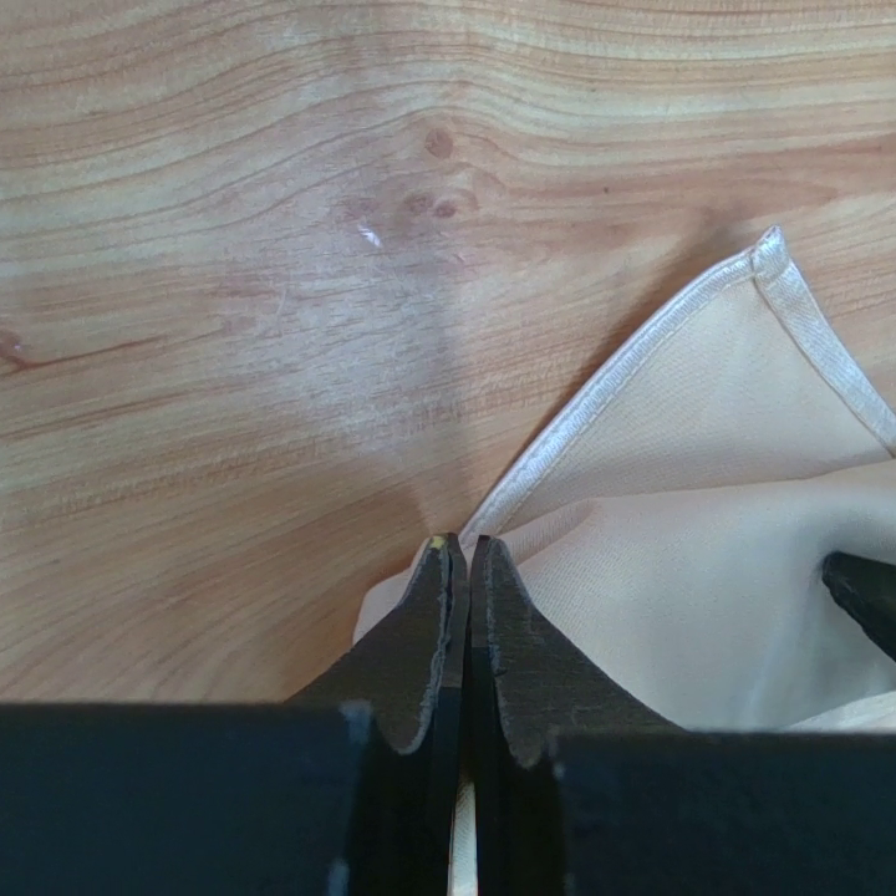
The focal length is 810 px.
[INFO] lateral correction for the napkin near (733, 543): Right.
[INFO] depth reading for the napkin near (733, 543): 18 centimeters.
